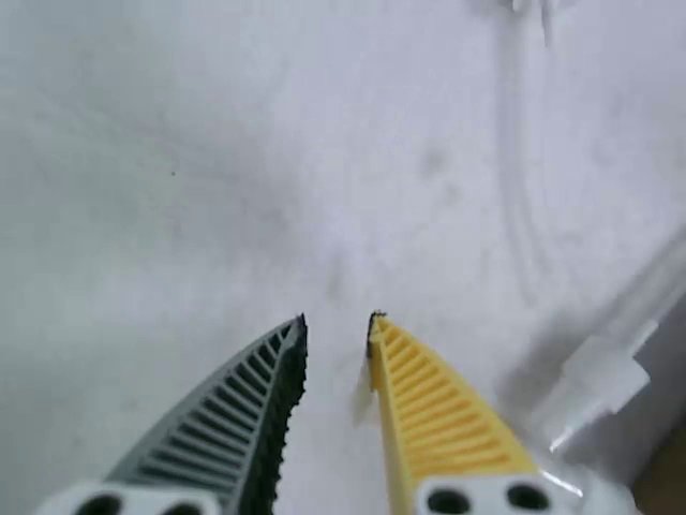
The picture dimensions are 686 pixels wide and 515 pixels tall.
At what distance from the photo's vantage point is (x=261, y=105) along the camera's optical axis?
0.180 metres

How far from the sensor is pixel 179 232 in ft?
0.575

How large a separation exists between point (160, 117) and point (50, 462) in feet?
0.417

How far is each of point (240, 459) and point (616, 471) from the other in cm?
16.8

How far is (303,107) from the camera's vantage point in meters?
0.181

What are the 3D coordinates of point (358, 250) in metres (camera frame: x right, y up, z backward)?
(0.005, 0.003, -0.182)

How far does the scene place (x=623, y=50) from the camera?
19.4 centimetres

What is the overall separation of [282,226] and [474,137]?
0.082 m

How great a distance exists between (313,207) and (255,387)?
8.8 cm

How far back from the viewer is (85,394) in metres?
0.170

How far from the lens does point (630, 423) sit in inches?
7.46

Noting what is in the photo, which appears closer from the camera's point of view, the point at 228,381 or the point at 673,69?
the point at 228,381

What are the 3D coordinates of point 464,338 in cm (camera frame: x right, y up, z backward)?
(4.6, -3.0, -18.4)

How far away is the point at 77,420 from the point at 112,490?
114mm

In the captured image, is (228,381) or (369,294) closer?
(228,381)

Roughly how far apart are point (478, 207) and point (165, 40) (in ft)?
0.432

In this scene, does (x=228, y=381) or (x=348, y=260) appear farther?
(x=348, y=260)

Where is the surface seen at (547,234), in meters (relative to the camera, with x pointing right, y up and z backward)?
(0.079, 0.010, -0.189)

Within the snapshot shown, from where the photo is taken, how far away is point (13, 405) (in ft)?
0.549

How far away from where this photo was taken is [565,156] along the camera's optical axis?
19.1 cm

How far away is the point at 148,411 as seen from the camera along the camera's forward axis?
0.173 metres
